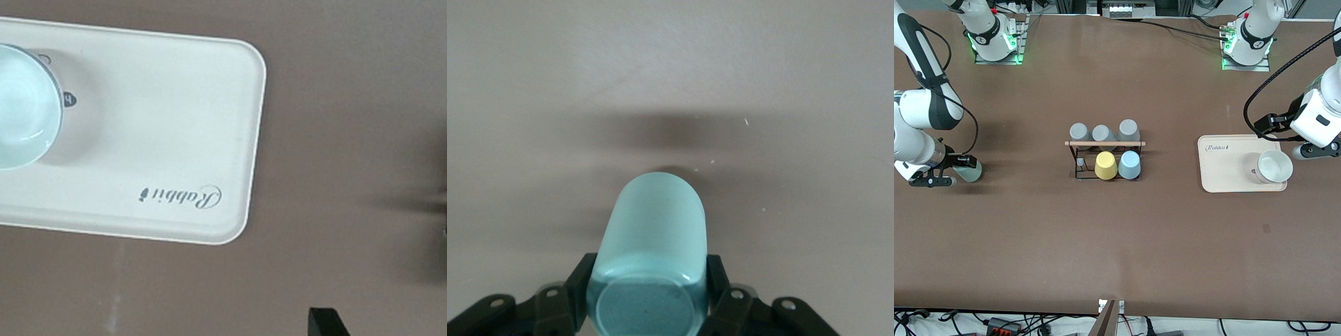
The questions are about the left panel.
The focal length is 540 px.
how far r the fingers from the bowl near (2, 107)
41.6 centimetres

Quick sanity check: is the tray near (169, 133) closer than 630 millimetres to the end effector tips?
yes

